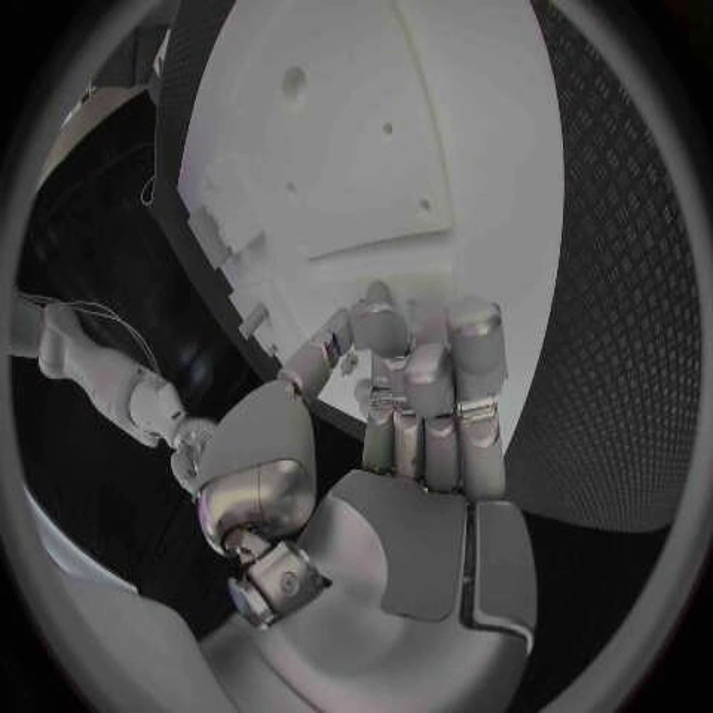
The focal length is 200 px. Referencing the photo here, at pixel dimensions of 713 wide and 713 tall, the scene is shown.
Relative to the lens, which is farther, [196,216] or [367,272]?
[196,216]

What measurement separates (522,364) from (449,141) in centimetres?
10.7

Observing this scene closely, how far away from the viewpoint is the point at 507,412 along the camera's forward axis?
13.2 centimetres

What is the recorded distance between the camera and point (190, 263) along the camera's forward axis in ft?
1.177

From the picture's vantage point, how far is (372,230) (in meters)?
0.100

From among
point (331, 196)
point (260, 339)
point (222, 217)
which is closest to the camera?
point (331, 196)

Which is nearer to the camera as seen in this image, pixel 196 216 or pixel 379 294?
pixel 379 294

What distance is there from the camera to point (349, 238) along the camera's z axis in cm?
10.9

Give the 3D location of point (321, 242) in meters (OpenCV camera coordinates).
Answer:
(-0.025, -0.060, 0.123)

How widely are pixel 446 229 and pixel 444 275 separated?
19 millimetres

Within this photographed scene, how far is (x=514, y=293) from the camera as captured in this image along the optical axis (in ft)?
0.273

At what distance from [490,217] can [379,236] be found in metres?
0.056

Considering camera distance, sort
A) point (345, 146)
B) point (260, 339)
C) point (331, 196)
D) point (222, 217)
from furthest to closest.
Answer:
point (260, 339) > point (222, 217) > point (331, 196) > point (345, 146)

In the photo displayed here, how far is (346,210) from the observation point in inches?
3.90

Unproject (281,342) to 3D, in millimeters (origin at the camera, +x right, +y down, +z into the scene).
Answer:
(-104, -16, 258)

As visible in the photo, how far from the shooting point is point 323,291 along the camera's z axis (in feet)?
0.506

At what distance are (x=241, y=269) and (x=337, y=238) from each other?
6.92 inches

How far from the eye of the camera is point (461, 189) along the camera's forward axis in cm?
7.0

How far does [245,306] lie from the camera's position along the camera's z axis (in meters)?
0.261

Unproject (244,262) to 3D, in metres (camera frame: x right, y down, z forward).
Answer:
(-0.137, -0.090, 0.207)

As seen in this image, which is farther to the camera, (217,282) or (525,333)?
(217,282)

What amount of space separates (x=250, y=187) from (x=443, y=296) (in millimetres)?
161

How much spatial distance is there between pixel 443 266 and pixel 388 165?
0.155 ft
